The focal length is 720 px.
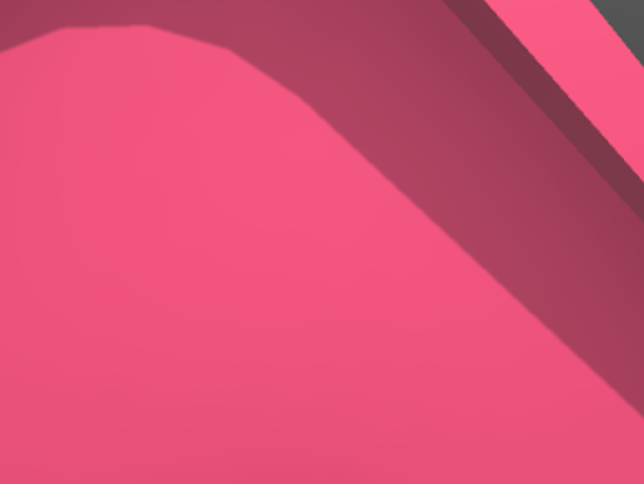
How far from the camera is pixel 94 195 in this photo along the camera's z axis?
76 millimetres

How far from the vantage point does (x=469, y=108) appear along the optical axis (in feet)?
0.254

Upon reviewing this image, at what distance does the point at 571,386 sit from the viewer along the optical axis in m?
0.088

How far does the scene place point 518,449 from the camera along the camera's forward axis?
0.090 metres

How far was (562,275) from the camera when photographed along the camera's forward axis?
84 mm

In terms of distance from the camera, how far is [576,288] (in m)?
0.084

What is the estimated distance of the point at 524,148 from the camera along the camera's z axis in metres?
0.079

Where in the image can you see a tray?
(230, 322)

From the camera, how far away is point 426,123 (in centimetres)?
7.7
